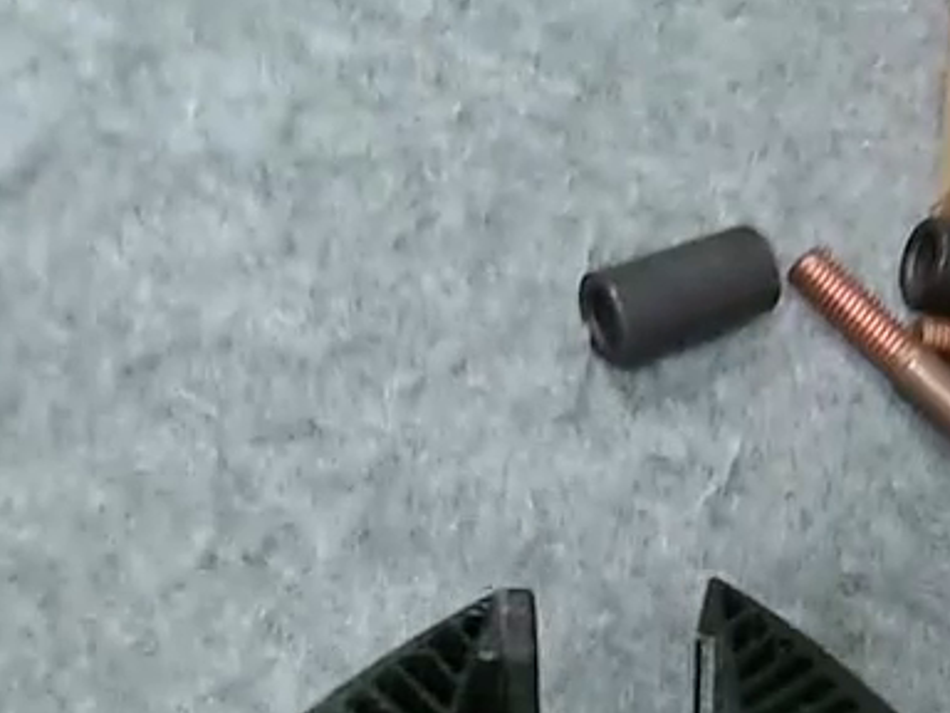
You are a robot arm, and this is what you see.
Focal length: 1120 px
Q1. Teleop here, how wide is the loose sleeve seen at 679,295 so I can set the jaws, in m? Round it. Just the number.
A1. 0.02

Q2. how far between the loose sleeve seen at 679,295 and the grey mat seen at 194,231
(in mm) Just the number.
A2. 95

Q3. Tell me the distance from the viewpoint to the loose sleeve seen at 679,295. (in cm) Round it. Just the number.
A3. 21

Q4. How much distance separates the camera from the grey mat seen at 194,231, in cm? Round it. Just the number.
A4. 22

